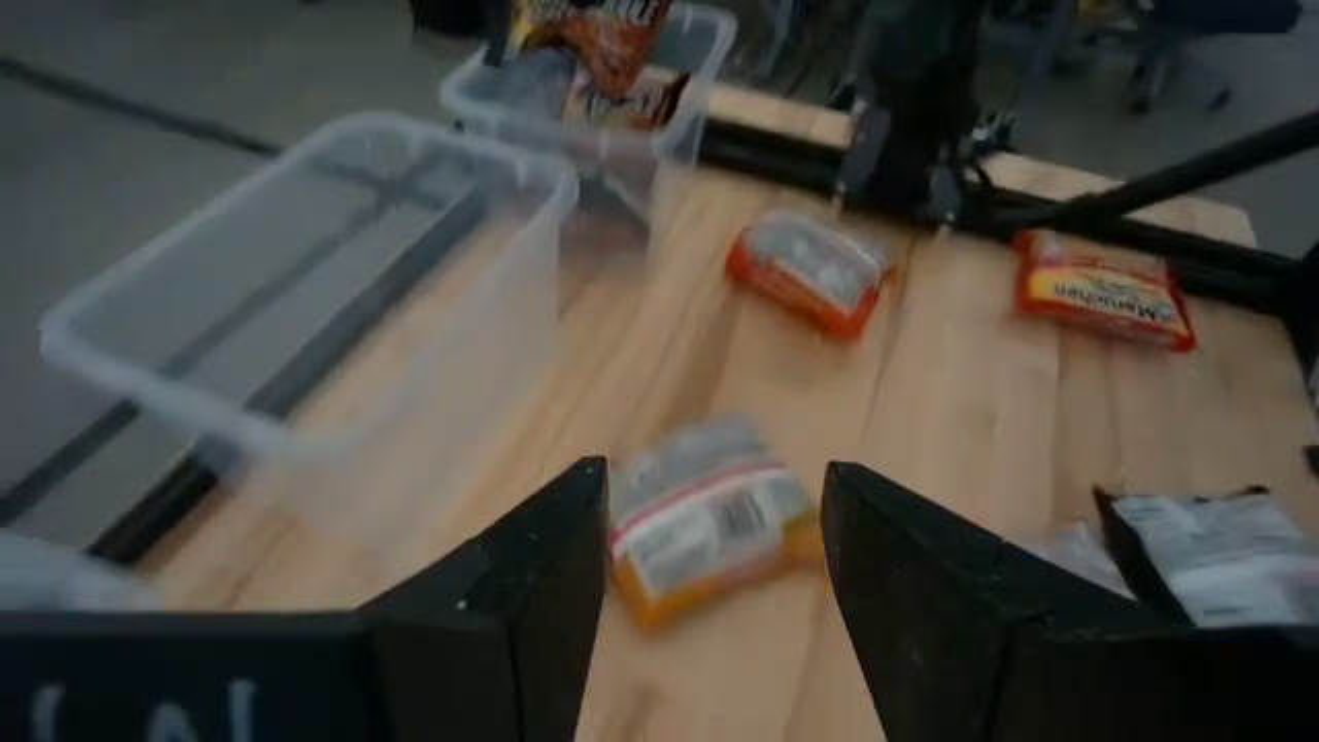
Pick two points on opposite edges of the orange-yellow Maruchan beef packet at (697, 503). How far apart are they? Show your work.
Real size ≈ 9.9 cm
Edge pixels: (671, 438), (733, 591)
Size in the image = √((733 - 671)² + (591 - 438)²) = 165 px
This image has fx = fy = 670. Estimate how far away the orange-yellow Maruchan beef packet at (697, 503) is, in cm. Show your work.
Depth = focal length × real size / size in the image = 670 × 9.9 / 165 = 40.2 cm
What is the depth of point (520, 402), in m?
0.486
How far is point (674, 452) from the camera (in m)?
0.416
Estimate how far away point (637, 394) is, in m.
0.498
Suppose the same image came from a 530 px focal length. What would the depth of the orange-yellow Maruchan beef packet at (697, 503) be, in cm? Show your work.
Depth = focal length × real size / size in the image = 530 × 9.9 / 165 = 31.8 cm
